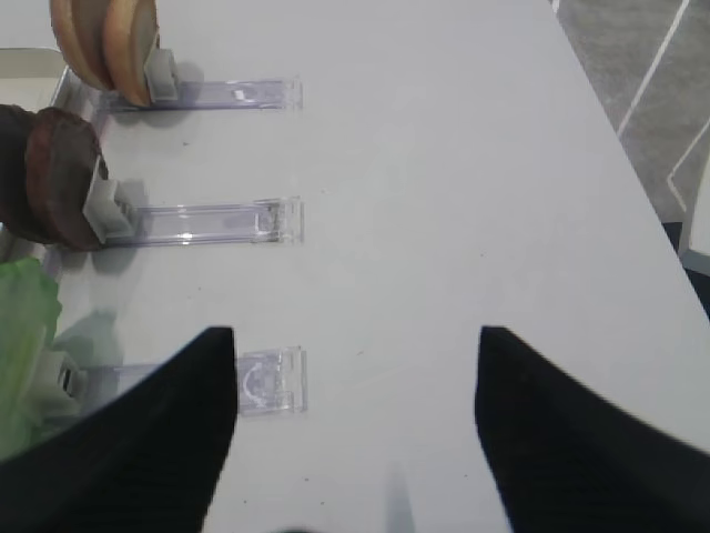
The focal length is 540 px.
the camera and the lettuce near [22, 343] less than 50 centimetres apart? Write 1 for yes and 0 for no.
1

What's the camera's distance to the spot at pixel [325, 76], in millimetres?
478 millimetres

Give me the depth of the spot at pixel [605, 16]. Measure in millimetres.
2001 millimetres

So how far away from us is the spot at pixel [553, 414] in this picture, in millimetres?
84 millimetres

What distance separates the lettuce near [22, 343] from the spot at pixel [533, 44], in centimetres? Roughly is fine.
49 centimetres

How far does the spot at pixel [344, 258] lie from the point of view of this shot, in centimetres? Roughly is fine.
36 centimetres

